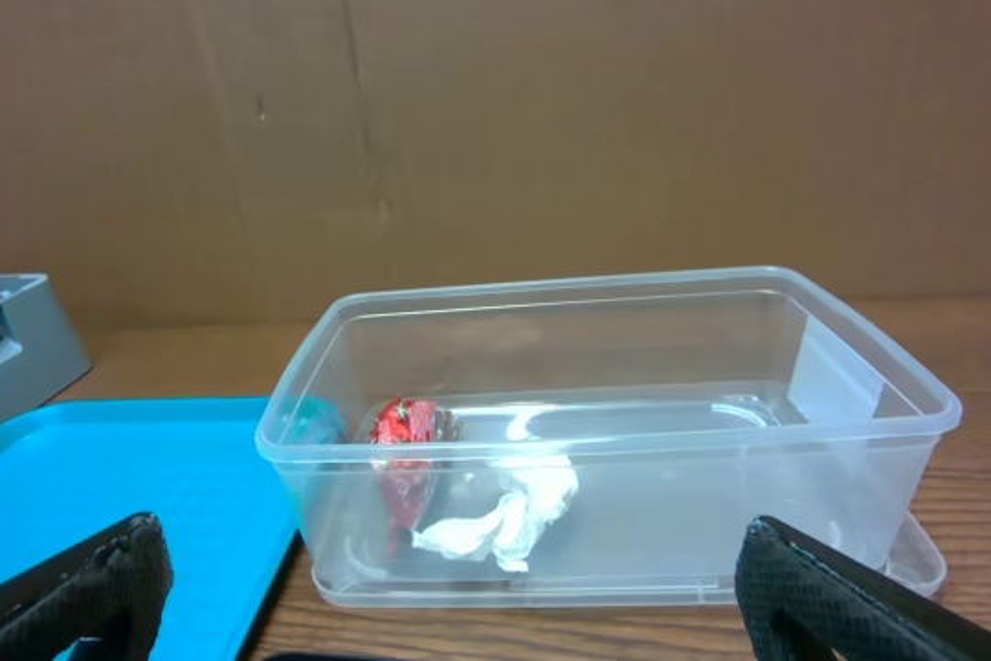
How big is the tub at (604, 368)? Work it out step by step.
True size ≈ 29.0 cm
Edge pixels: (267, 458), (958, 425)
Size in pixels = sqrt((958 - 267)^2 + (458 - 425)^2) = 692 px
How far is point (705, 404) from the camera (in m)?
0.431
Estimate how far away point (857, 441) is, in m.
0.242
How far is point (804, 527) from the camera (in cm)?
27.3
